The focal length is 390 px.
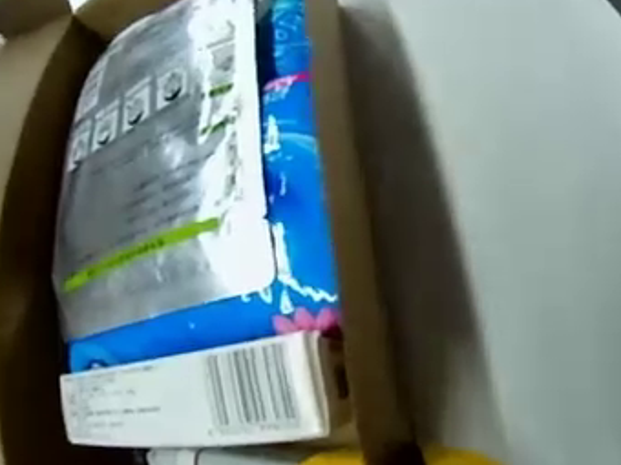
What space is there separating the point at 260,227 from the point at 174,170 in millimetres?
47

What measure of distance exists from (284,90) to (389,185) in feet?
0.213

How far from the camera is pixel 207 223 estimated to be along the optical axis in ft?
0.416

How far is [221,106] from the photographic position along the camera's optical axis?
14.1 centimetres

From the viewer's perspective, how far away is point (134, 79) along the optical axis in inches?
6.70

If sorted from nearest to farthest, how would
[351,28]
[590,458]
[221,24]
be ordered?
[590,458] → [221,24] → [351,28]

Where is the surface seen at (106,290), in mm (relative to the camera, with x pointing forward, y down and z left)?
(137, 20, 82)

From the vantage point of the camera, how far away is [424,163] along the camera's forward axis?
16.8cm

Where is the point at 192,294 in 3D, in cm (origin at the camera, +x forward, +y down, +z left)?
(12.2, 1.9, 3.9)

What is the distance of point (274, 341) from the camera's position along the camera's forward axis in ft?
0.332

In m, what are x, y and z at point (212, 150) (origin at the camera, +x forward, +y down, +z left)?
(0.136, -0.030, 0.036)

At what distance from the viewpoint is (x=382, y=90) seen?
0.188 m

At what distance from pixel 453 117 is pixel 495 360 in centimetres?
11.3

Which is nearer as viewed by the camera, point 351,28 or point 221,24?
point 221,24

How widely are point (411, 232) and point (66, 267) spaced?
15.8 cm

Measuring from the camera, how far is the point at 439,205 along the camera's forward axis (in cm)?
16.0

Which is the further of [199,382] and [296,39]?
[296,39]

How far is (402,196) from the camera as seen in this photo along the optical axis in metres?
0.167

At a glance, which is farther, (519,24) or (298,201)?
(519,24)

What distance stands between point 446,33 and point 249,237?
0.530 ft

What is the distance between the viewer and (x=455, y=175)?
161mm

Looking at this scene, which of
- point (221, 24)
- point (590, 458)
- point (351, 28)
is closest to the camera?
point (590, 458)

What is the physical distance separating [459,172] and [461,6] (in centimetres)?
11.8
